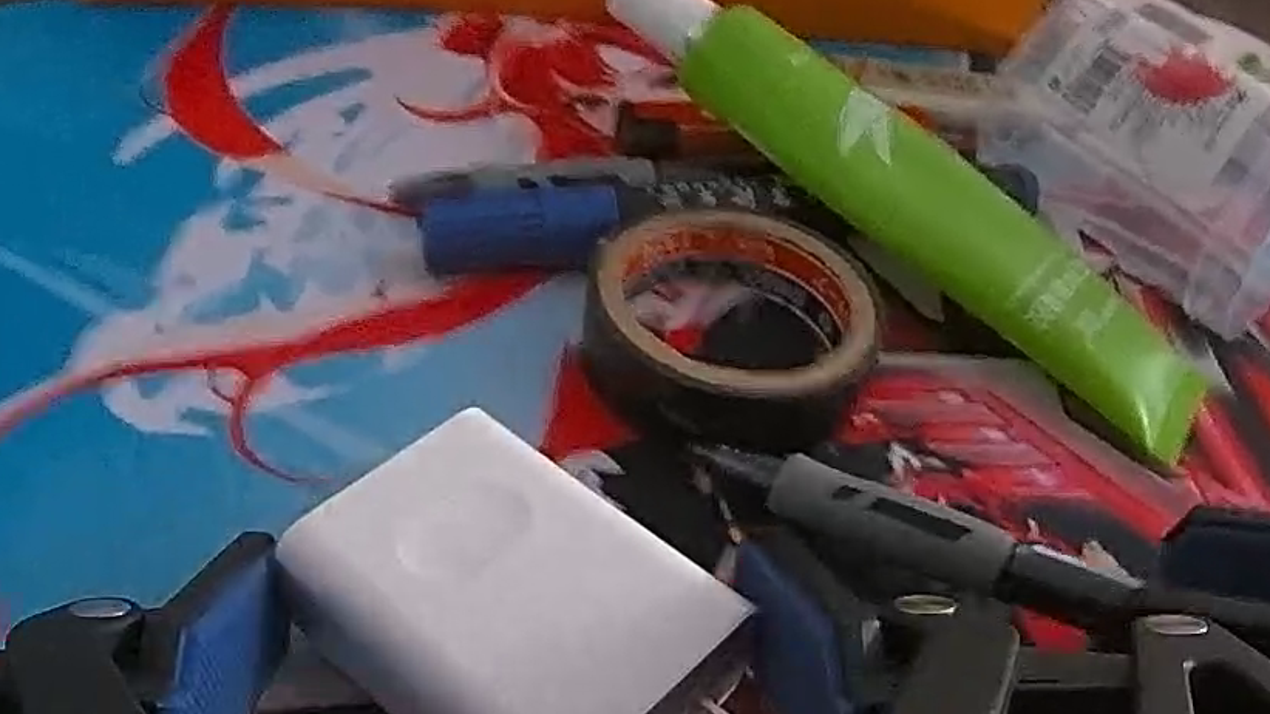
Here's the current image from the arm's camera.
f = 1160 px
<question>Compared with the green tube, is the black tape roll further right or left in the photo?</question>
<answer>left</answer>
<question>To get the black tape roll onto the green tube, is the required image direction down or up?</question>
<answer>up</answer>
<question>Is the black tape roll slimmer than 30 millimetres?</question>
<answer>no</answer>
